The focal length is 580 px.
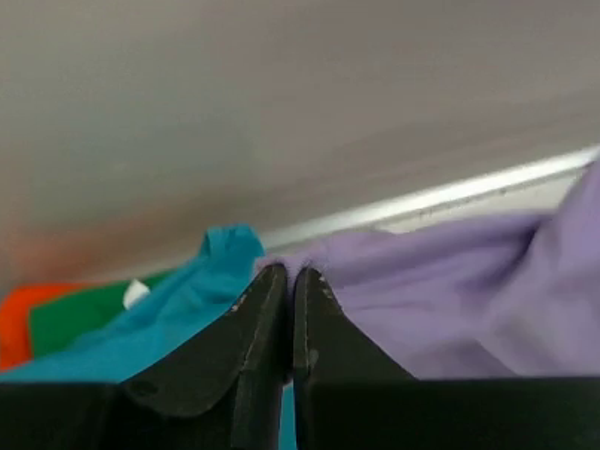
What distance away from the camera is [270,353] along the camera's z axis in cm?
8.9

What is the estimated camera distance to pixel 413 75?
45.6 centimetres

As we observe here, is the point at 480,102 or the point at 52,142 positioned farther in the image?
the point at 480,102

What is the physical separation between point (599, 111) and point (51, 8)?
516 mm

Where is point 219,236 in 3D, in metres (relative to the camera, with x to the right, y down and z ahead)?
(-0.070, 0.010, 0.511)

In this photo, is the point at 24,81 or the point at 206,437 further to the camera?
the point at 24,81

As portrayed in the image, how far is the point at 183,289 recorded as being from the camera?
0.493 m

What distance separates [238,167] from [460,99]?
0.203 m

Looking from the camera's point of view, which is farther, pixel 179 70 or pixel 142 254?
pixel 142 254

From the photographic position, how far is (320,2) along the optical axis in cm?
36.5

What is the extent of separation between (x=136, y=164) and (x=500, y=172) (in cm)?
38.0

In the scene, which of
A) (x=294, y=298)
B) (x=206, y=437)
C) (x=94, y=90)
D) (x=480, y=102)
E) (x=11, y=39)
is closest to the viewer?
(x=206, y=437)

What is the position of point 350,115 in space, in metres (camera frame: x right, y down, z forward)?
(0.043, -0.092, 0.485)

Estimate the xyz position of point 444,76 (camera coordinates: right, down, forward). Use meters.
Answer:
(0.118, -0.121, 0.468)

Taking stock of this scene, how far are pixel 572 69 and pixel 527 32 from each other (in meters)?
0.089

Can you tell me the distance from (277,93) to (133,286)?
0.724 feet

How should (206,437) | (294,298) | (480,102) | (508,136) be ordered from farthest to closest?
(508,136) > (480,102) > (294,298) > (206,437)

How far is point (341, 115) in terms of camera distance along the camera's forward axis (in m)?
0.482

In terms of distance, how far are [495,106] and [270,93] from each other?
22.3 centimetres

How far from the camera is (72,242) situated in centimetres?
56.3

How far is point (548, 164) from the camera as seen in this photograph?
0.626 m

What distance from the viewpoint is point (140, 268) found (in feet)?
1.992

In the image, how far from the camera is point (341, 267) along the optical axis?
479 millimetres
